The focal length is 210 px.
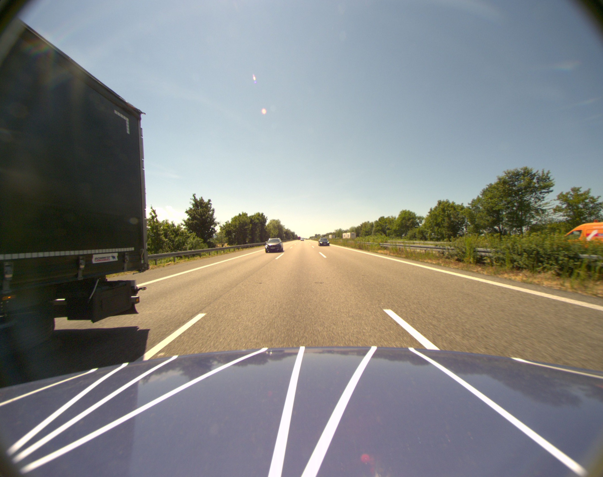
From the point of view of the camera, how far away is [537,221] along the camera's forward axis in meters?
30.8

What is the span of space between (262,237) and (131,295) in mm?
61342

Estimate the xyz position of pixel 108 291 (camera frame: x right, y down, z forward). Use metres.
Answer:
(-3.46, 0.89, 3.78)

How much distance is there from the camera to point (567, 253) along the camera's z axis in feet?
21.6

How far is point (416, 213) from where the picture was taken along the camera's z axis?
65165 mm

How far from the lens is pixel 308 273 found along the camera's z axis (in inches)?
383

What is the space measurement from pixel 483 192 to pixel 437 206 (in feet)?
36.2

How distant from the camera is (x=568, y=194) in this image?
2440 cm

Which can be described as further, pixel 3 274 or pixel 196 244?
pixel 196 244

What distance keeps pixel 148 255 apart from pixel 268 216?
6509 cm

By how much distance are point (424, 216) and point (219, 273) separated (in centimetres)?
6776

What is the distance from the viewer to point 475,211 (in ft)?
127

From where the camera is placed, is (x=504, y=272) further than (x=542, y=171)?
No

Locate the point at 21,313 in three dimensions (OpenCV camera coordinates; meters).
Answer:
(-3.51, 0.90, 2.64)

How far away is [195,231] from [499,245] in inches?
1295

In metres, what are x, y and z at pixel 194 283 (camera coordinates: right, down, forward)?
(-4.26, 1.69, 8.34)

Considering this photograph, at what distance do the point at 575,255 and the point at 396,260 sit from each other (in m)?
7.92

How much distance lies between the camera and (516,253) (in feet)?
26.3

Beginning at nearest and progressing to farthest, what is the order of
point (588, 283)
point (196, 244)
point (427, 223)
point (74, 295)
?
point (74, 295), point (588, 283), point (196, 244), point (427, 223)

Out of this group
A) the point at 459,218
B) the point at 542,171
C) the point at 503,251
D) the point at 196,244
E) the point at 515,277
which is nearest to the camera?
the point at 515,277

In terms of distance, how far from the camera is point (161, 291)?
7.26 metres

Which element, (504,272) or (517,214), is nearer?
(504,272)

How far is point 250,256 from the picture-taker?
20362 mm
